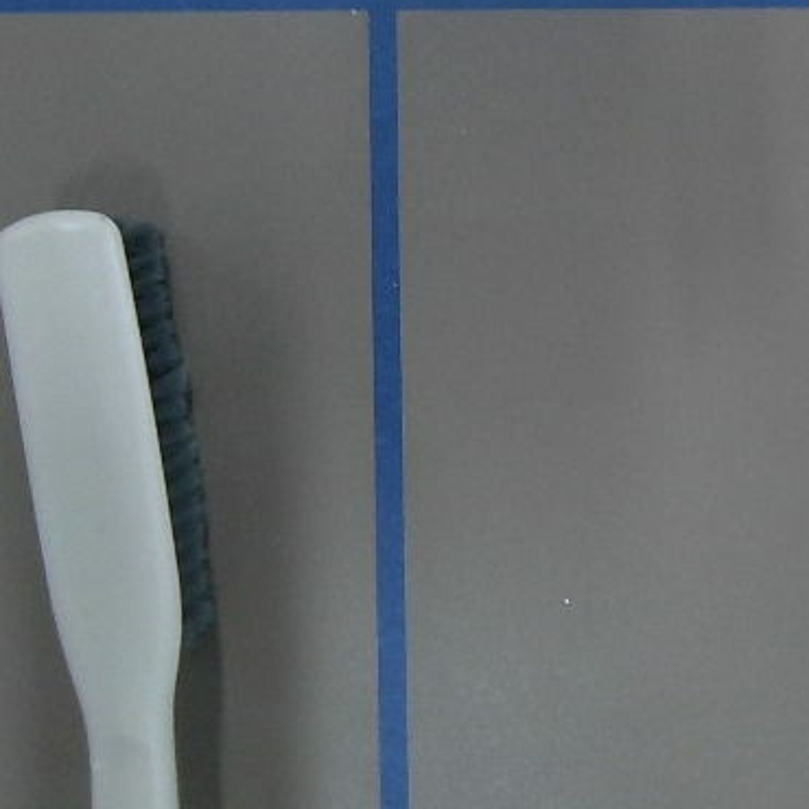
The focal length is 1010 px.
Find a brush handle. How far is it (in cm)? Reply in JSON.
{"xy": [60, 261], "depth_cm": 30.5}
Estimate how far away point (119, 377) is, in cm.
30.8
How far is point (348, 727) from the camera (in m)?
0.356
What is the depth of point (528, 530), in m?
0.360
